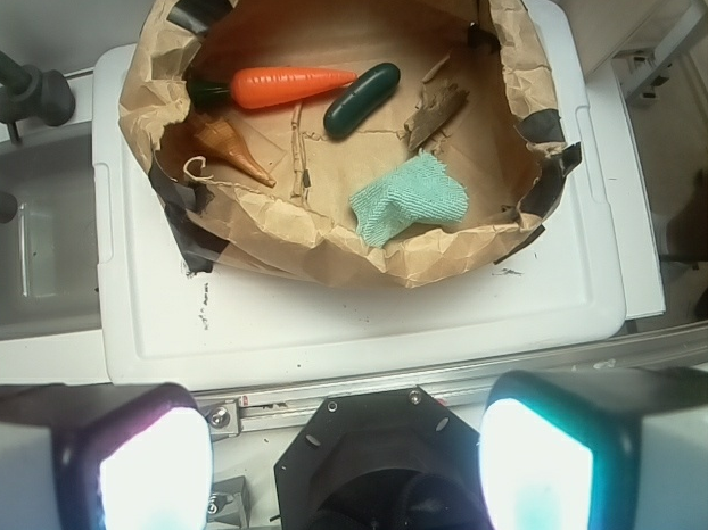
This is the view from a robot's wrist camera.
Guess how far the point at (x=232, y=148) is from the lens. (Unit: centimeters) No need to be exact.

30cm.

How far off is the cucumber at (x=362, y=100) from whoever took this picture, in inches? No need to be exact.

12in.

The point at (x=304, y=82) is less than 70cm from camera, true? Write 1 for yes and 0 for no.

1

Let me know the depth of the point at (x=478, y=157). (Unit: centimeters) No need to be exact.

32cm.

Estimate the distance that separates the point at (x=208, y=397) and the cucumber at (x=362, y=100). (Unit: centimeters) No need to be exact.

27cm.

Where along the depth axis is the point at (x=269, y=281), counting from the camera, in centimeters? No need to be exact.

31cm.

